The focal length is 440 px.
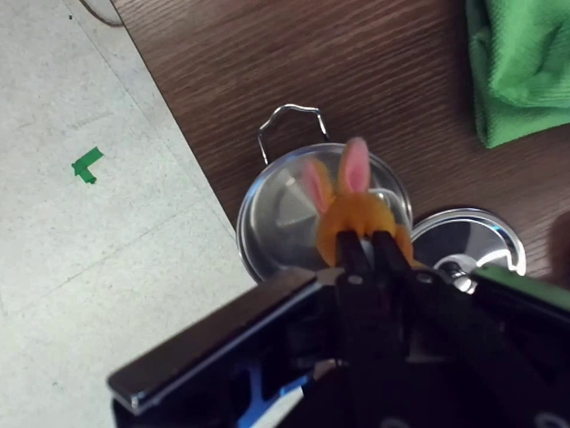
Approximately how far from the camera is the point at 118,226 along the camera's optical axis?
3.218 feet

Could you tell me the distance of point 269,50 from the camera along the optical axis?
236 millimetres

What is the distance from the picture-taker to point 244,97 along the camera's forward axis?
244 mm

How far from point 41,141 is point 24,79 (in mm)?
121

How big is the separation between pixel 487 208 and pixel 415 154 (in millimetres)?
61

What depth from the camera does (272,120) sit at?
248 mm

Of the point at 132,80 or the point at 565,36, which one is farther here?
the point at 132,80

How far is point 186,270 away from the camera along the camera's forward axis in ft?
3.36

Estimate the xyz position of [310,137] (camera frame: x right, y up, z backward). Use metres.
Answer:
(0.015, 0.045, -0.252)

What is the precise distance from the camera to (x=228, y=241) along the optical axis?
3.293 ft

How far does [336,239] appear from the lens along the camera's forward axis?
166mm

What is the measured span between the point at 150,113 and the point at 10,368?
2.465 ft

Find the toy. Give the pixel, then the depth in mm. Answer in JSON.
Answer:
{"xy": [352, 210], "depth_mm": 173}

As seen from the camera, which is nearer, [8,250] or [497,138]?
[497,138]

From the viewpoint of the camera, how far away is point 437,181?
26.4cm

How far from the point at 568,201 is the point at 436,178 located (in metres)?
0.09

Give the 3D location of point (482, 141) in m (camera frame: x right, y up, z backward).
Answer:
(0.117, 0.043, -0.256)

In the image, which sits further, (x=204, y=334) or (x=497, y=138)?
(x=497, y=138)
